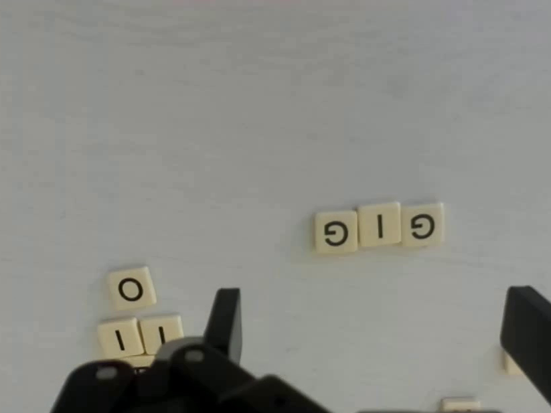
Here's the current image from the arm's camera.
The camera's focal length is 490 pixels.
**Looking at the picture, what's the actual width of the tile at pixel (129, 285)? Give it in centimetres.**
2.0 centimetres

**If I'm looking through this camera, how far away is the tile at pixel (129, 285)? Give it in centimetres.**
21.8 centimetres

